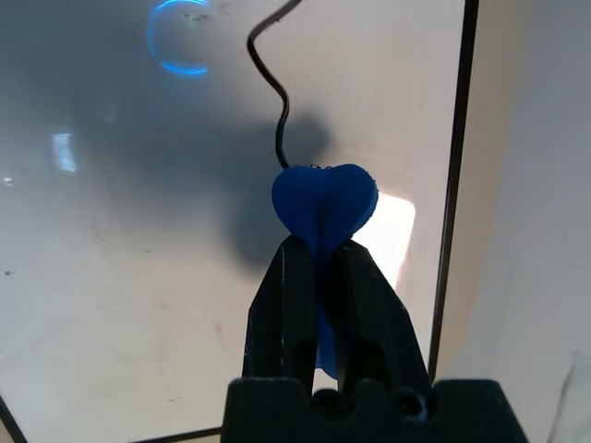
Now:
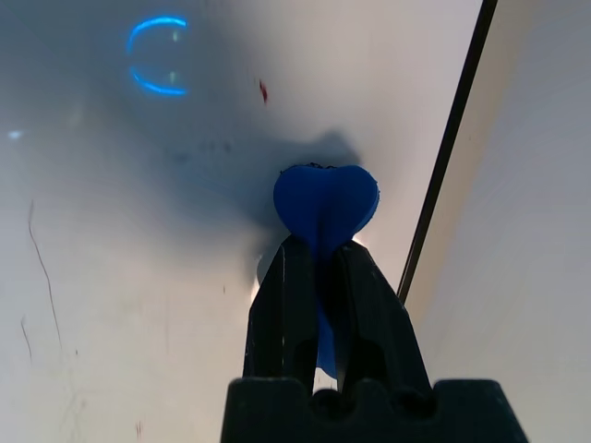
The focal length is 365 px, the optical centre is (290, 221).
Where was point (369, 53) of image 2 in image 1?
out of view
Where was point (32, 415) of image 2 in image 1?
[115, 325]
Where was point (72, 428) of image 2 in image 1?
[153, 337]
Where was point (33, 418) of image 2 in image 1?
[116, 328]
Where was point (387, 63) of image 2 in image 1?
out of view
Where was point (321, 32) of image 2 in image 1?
out of view
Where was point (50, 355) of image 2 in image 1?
[119, 259]
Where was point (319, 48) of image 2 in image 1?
out of view
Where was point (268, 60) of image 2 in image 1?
out of view
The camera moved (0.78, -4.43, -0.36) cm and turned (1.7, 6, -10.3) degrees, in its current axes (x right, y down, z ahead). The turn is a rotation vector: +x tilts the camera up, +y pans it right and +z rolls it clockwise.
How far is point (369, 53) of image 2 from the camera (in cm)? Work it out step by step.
Same point in image 1: out of view, so can't triangulate
Estimated depth ≈ 11.4 cm
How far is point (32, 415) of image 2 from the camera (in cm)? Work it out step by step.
Same point in image 1: (115, 325)
Lens distortion: small
With the camera's turn undone = (115, 325) rotated by (-1.7, -6, 10.3) degrees = (45, 305)
Shift in y = 305 − 415 = -110 px
Pixels from centre = 305 − 221 = 84 px
Depth = (focal length × move down − pixels from centre × move ahead) ÷ shift = (365 × (-4.43) − 84 × (-0.36)) ÷ (-110) = (-1616.95 − (-30.24)) ÷ (-110) = -1586.71 ÷ (-110) = 14.4 cm
